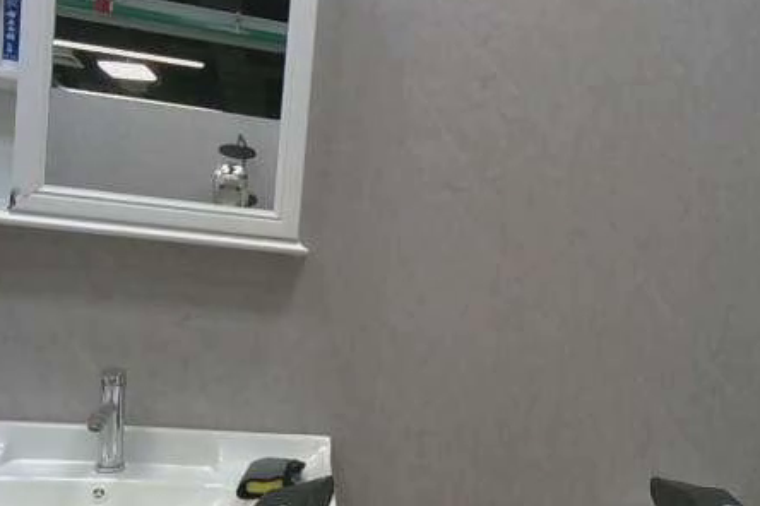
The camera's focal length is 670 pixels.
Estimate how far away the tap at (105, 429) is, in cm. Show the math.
Real size ≈ 19.4 cm
Edge pixels: (105, 472), (107, 368)
Size in the image = √((107 − 105)² + (472 − 368)²) = 104 px
Distance = focal length × real size ÷ size in the image = 670 × 19.4 ÷ 104 = 125.0 cm
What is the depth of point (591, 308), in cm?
145.6
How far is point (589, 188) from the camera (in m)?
1.422
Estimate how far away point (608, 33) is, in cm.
139.1
